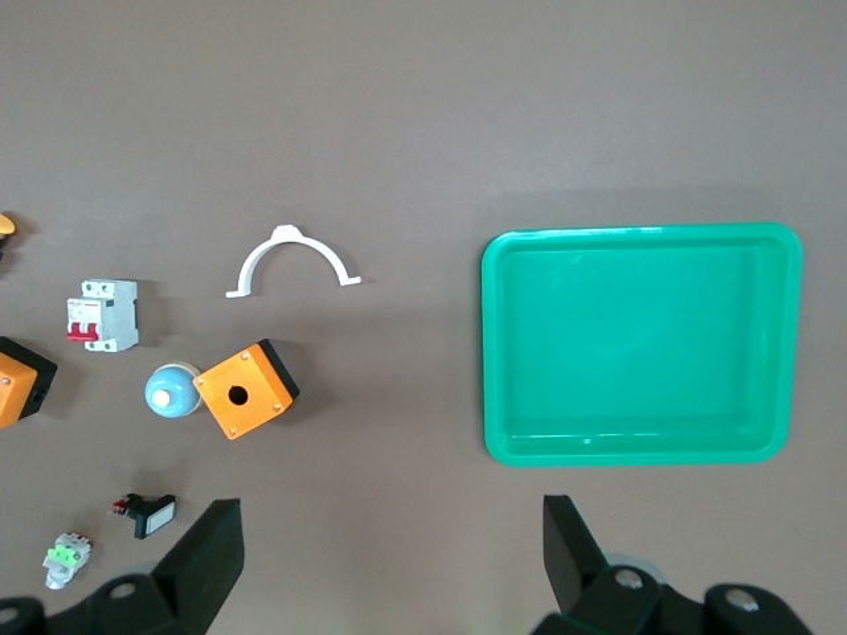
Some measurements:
| width of the green tray | 33.2 cm |
